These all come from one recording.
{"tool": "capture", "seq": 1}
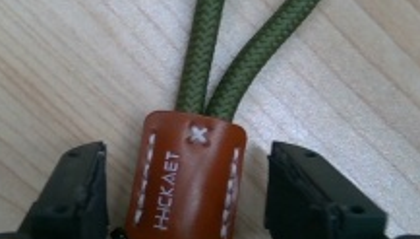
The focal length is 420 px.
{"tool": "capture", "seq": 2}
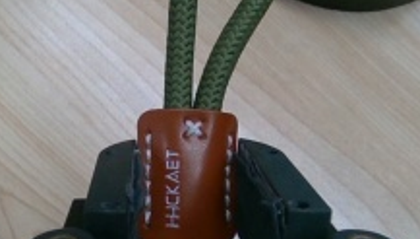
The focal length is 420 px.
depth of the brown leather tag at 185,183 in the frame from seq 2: 9.5 cm
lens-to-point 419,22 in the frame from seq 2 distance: 25.1 cm
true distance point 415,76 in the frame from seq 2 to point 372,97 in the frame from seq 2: 2.7 cm
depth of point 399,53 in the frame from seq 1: 12.3 cm
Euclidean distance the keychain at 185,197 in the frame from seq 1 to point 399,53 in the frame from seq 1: 7.2 cm
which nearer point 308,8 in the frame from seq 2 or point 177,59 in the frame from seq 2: point 177,59 in the frame from seq 2
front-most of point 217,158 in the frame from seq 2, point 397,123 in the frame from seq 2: point 217,158 in the frame from seq 2
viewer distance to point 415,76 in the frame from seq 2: 23.9 cm
